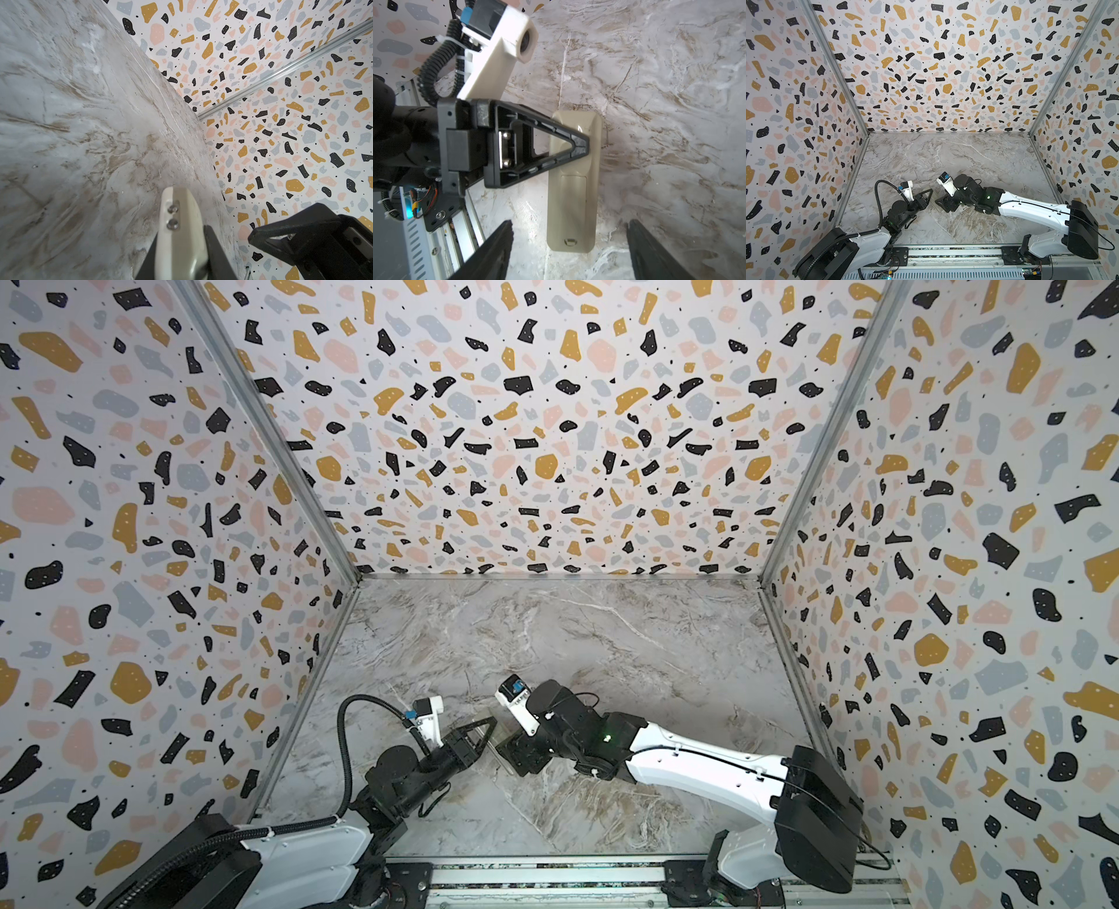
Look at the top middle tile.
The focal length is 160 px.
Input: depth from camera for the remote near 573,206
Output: Close to 14.7 centimetres.
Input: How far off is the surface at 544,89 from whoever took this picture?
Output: Close to 34.7 centimetres.
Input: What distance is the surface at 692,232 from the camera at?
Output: Its depth is about 19.7 centimetres.
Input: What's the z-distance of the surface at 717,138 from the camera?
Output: 22.7 centimetres, roughly.
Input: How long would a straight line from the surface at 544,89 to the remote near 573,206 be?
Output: My estimate is 26.1 centimetres.
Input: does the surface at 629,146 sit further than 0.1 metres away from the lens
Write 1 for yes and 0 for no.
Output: 1
